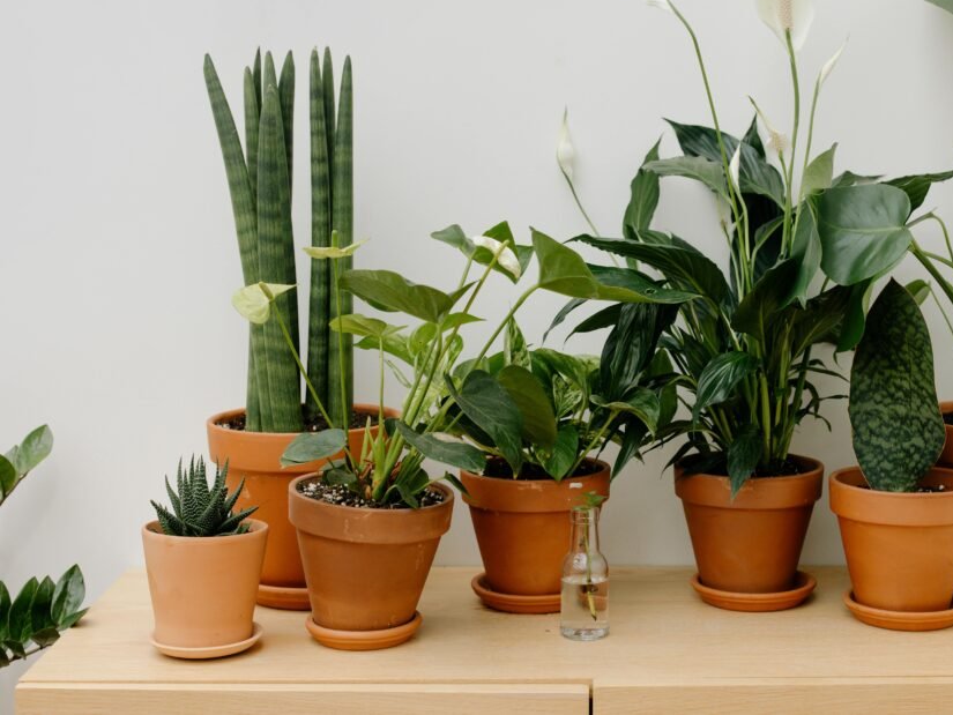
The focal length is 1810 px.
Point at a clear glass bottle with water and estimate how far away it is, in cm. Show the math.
Location: (585, 580)
Edges: (583, 639), (587, 506)
Apparent size = sqrt((587 - 583)**2 + (639 - 506)**2) = 133 px
Actual size ~ 12.0 cm
Distance from the camera = focal length * actual size / apparent size = 1810 * 12.0 / 133 = 163.3 cm
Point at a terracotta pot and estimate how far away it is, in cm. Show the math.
Location: (269, 498)
Edges: (242, 410), (293, 609)
Apparent size = sqrt((293 - 242)**2 + (609 - 410)**2) = 205 px
Actual size ~ 19.1 cm
Distance from the camera = focal length * actual size / apparent size = 1810 * 19.1 / 205 = 168.6 cm
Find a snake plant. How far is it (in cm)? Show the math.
Location: (276, 233)
Edges: (287, 57), (297, 429)
Apparent size = sqrt((297 - 287)**2 + (429 - 57)**2) = 372 px
Actual size ~ 35.0 cm
Distance from the camera = focal length * actual size / apparent size = 1810 * 35.0 / 372 = 170.3 cm
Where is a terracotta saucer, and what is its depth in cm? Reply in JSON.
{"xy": [913, 616], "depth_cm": 164.3}
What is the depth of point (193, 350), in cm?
183.0
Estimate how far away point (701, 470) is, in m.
1.716
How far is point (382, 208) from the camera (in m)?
1.827
